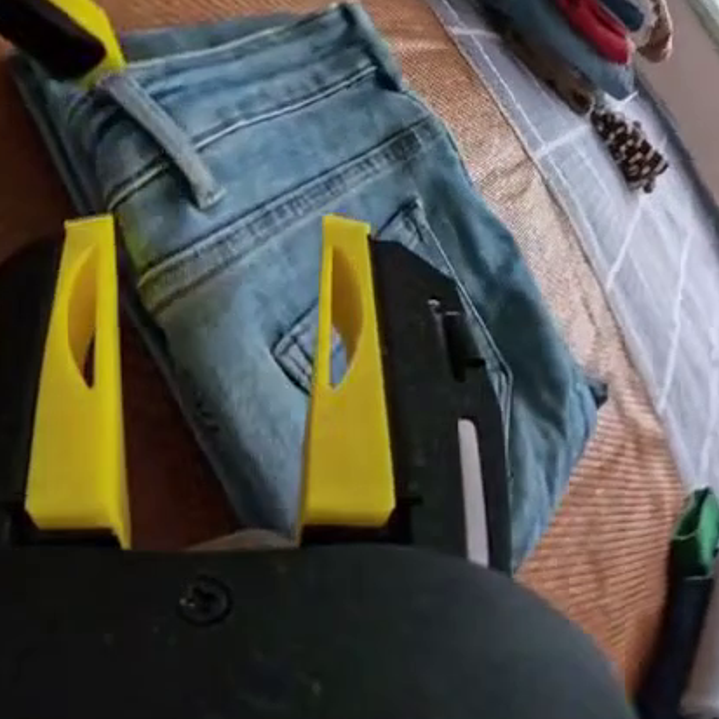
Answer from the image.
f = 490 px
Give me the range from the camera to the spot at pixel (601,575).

About 0.656 m.

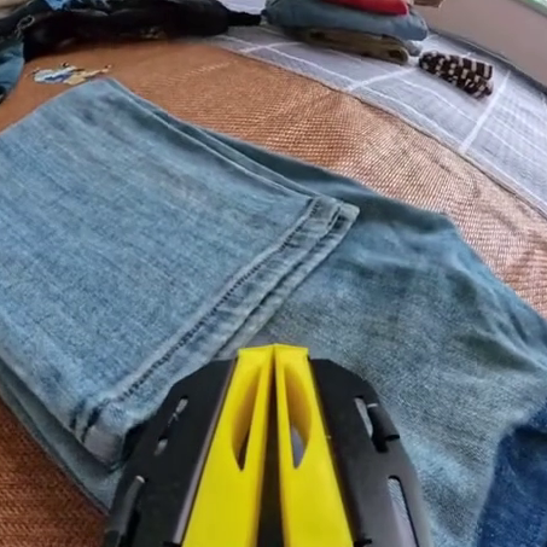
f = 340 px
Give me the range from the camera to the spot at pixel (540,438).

About 0.223 m.

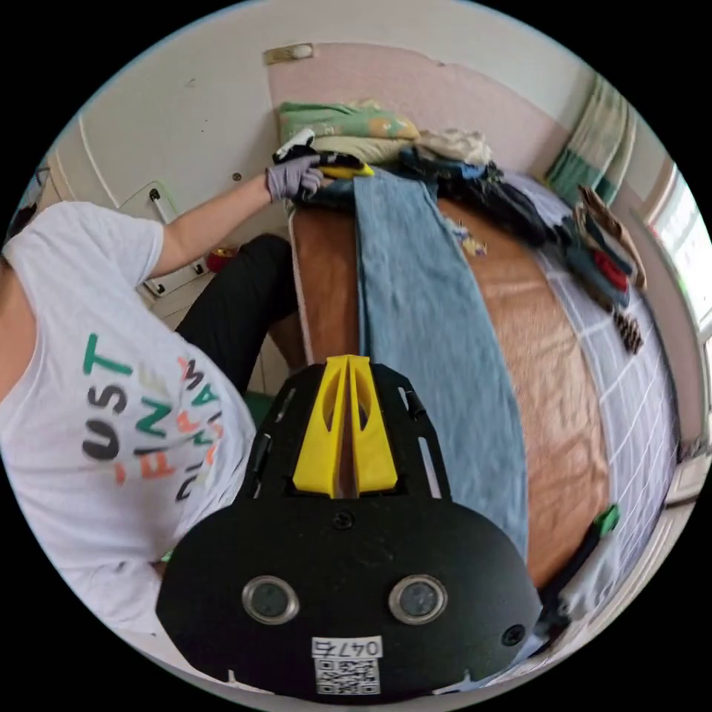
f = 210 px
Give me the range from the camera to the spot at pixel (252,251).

About 0.621 m.

